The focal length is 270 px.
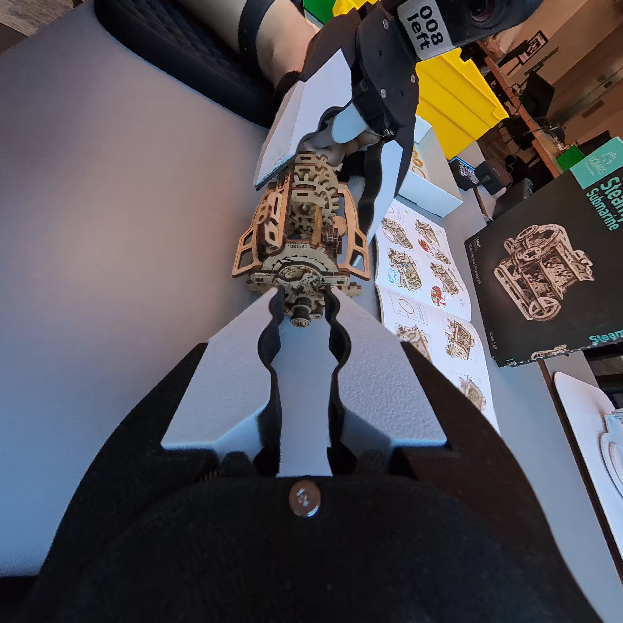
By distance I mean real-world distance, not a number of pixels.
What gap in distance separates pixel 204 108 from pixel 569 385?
551 millimetres

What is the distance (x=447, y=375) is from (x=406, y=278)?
0.101m

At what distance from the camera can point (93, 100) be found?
7.44 inches

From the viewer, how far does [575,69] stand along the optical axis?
4.764 metres

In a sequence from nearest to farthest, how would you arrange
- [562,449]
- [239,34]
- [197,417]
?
1. [197,417]
2. [239,34]
3. [562,449]

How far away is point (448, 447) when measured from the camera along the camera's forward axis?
2.47 inches

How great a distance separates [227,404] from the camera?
7.2 centimetres

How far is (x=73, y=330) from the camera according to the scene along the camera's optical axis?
130mm

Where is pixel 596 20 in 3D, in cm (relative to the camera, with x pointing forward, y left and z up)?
(436.0, -458.8, 467.6)

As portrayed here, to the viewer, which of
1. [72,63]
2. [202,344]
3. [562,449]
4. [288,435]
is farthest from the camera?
[562,449]

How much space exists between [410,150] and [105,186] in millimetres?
224

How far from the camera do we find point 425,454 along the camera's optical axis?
0.061 metres

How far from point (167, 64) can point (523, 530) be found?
356 mm

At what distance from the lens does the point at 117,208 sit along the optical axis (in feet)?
0.543

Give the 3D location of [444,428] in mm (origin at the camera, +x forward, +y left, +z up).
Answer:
(67, -33, -29)

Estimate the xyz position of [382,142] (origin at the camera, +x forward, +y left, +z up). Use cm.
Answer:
(20.1, -5.3, 12.6)

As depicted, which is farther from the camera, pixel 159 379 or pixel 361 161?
pixel 361 161

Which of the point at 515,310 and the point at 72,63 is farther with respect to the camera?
the point at 515,310

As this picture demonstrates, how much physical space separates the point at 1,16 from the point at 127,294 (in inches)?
67.42

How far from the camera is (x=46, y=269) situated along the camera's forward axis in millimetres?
134

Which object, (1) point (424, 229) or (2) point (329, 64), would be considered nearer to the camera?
(2) point (329, 64)

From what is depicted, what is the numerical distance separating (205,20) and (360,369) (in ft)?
1.206

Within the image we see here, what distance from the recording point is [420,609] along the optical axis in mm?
39
